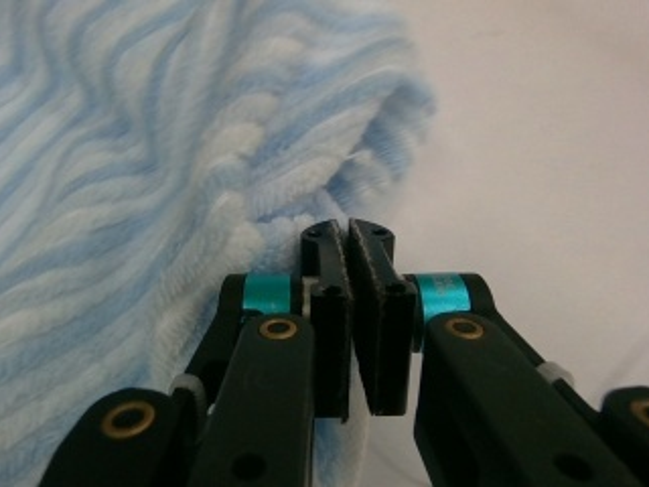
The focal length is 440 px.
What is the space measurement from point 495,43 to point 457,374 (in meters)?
0.153

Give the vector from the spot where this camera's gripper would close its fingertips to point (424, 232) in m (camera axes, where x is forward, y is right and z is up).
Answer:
(0.021, 0.028, 0.012)

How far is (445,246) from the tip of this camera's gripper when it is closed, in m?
0.039

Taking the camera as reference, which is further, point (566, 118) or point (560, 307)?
point (566, 118)

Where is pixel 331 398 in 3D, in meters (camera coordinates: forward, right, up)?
(0.082, 0.001, -0.029)

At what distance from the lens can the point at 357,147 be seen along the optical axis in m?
0.123

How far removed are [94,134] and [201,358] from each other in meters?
0.091

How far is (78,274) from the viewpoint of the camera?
0.344 feet

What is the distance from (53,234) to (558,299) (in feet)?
0.450

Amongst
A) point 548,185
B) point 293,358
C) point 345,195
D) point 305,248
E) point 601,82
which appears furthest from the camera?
point 601,82

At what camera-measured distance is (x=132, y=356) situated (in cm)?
9.6

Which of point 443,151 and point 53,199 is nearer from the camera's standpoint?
point 53,199

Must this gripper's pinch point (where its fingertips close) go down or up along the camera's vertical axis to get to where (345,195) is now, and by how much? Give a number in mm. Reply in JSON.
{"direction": "up", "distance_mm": 21}

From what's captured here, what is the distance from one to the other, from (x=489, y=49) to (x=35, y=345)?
17.7cm

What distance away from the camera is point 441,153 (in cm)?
14.7

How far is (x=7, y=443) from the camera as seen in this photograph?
8.7 centimetres

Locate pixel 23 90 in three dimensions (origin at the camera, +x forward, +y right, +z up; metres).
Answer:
(0.139, -0.100, 0.051)

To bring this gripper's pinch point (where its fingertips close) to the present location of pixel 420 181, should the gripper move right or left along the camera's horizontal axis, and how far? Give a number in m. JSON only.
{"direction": "right", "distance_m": 0.028}

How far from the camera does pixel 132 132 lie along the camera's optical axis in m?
0.127

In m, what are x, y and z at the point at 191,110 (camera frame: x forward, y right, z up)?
(0.127, -0.039, 0.039)

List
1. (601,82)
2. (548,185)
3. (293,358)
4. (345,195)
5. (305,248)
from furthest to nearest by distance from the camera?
(601,82) → (548,185) → (345,195) → (305,248) → (293,358)

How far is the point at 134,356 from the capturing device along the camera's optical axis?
0.315 ft

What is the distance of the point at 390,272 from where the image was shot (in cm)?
8.2

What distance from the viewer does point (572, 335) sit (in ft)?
0.394

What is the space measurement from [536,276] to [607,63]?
0.315 feet

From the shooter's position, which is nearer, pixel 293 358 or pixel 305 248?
pixel 293 358

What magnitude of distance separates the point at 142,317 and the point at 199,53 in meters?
0.087
